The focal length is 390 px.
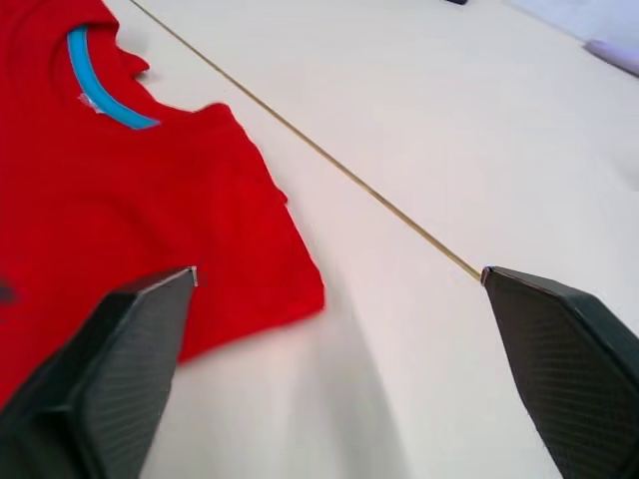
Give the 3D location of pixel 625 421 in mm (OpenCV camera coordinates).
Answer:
(44, 27, 56)

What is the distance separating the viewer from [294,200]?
7.64 inches

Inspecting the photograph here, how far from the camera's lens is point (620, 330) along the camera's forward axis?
6.2 centimetres

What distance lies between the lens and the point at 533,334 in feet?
0.253

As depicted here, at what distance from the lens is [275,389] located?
0.442 ft

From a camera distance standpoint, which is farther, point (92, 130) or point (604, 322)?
point (92, 130)

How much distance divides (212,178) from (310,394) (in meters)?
0.107

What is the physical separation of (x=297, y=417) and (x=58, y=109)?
0.643ft

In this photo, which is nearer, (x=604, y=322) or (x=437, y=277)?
(x=604, y=322)

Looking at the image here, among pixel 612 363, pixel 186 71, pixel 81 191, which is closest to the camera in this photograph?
pixel 612 363

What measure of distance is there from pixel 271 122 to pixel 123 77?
0.088m

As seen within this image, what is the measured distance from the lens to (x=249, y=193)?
0.185 m

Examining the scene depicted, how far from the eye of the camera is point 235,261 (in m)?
0.163

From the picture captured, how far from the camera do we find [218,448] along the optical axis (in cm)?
11.8

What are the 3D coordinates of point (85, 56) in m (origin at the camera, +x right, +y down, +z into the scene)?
(-0.136, -0.105, 0.224)

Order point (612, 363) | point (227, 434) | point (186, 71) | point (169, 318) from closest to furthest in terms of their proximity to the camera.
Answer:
point (612, 363) < point (169, 318) < point (227, 434) < point (186, 71)

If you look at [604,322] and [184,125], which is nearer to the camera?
[604,322]

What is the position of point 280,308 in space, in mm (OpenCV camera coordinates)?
(-16, 28, 154)

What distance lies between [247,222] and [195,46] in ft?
0.569

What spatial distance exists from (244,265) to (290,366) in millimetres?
46

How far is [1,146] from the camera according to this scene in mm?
182

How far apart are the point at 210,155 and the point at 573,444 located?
17.6 cm

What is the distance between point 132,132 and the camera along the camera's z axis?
0.202 meters
